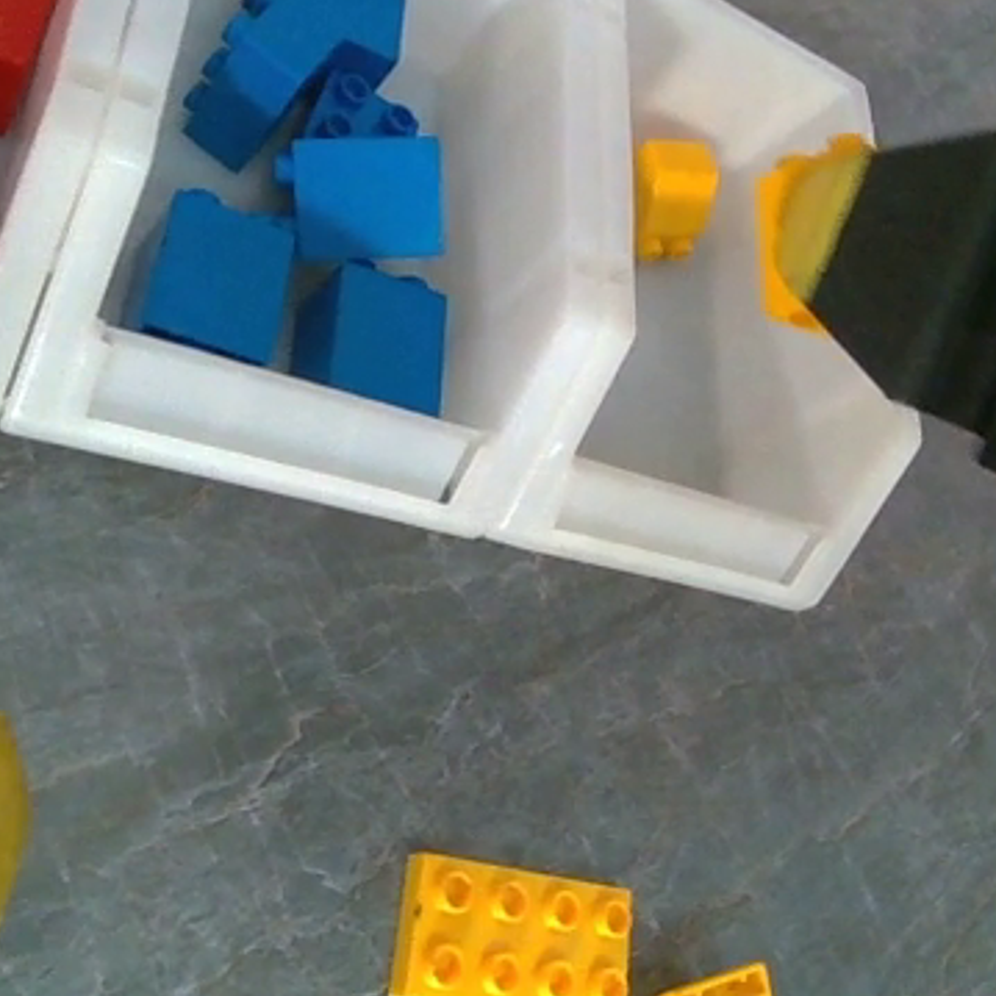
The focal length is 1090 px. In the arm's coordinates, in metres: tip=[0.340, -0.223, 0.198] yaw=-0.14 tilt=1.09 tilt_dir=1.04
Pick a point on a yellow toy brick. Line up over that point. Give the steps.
Yellow toy brick: pixel (498, 939)
Where the gripper would land: (35, 879)
Gap right in the picture ≈ 0.106 m
Gap up in the picture ≈ -0.010 m
Picture right, in the arm's axes = (cos(yaw), sin(yaw)) = (cos(-0.14), sin(-0.14)) = (0.990, -0.140)
Picture up, in the arm's axes = (-sin(yaw), cos(yaw)) = (0.140, 0.990)
Move = gap right · picture right + gap up · picture up = 0.106 · (0.990, -0.140) + (-0.010) · (0.140, 0.990) = (0.104, -0.025) m
New position = tip + move = (0.340, -0.223) + (0.104, -0.025) = (0.444, -0.248) m
Length of the move = √(0.104² + (-0.025)²) = 0.107 m
Lined up to begin with (within 0.02 m)? 0.107 ≥ 0.02, so no
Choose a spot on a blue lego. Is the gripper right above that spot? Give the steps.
Blue lego: pixel (212, 287)
Where the gripper would land: (35, 879)
Gap right in the picture ≈ 0.004 m
Gap up in the picture ≈ 0.128 m
Picture right, in the arm's axes = (cos(yaw), sin(yaw)) = (cos(-0.14), sin(-0.14)) = (0.990, -0.140)
Picture up, in the arm's axes = (-sin(yaw), cos(yaw)) = (0.140, 0.990)
Move = gap right · picture right + gap up · picture up = 0.004 · (0.990, -0.140) + 0.128 · (0.140, 0.990) = (0.022, 0.126) m
New position = tip + move = (0.340, -0.223) + (0.022, 0.126) = (0.362, -0.097) m
Length of the move = √(0.022² + 0.126²) = 0.128 m
Lined up (within 0.02 m)? 0.128 ≥ 0.02, so no
